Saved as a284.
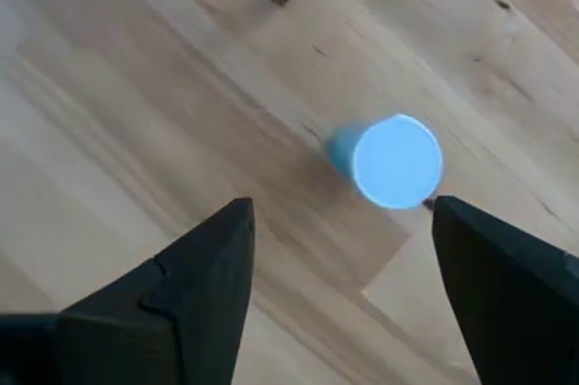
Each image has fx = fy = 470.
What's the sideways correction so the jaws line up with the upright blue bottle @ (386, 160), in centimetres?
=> right: 1.1
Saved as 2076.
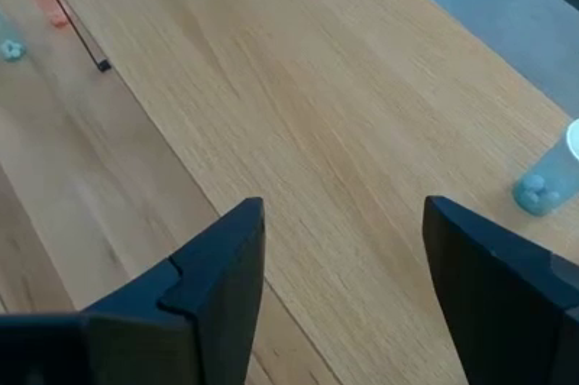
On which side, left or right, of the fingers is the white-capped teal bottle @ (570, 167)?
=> right
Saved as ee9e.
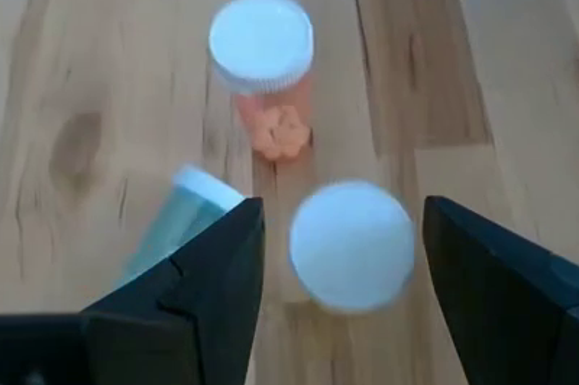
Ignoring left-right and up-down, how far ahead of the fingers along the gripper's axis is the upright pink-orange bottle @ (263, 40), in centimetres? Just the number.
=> 1.8
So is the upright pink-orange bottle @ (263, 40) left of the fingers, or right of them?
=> left
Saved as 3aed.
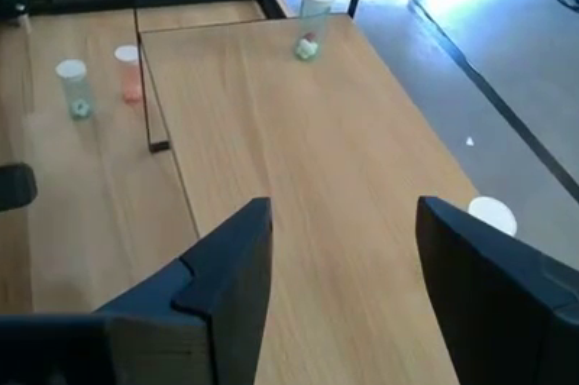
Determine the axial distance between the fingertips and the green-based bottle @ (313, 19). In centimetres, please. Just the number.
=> 29.7
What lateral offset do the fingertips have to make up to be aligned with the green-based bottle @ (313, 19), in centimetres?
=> left: 0.7
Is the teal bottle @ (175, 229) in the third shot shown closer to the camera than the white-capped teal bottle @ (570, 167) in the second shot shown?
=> Yes
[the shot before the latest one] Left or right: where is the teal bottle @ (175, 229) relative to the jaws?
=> left
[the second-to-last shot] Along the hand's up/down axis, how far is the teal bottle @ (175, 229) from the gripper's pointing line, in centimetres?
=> down: 2.2
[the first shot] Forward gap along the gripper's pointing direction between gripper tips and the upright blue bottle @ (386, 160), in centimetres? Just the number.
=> 2.5
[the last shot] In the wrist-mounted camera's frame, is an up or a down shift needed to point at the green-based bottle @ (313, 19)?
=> up
